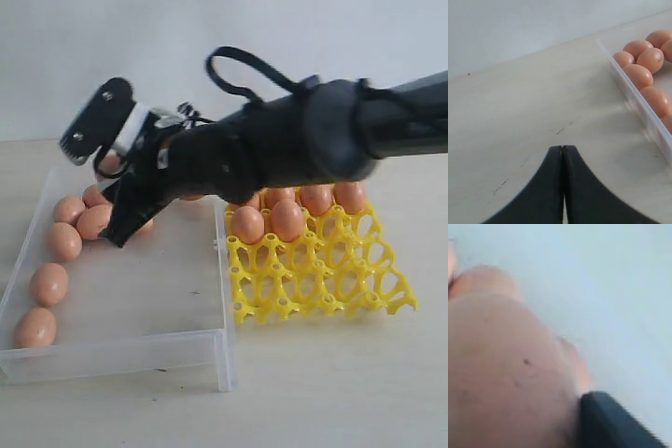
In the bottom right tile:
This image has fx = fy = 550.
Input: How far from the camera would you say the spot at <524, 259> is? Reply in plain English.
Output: Relative to the camera, the spot at <524, 259> sits at a depth of 32.5 centimeters.
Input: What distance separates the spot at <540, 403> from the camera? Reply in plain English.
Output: In this image, the depth of the spot at <540, 403> is roughly 10.4 centimeters.
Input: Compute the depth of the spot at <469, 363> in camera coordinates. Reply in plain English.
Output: The z-distance from the camera to the spot at <469, 363> is 10.2 centimeters.
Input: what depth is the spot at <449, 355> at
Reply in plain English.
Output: Seen from the camera, the spot at <449, 355> lies at a depth of 10.2 centimeters.
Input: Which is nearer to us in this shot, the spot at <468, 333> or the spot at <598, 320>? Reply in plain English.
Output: Between the spot at <468, 333> and the spot at <598, 320>, the one more in the foreground is the spot at <468, 333>.
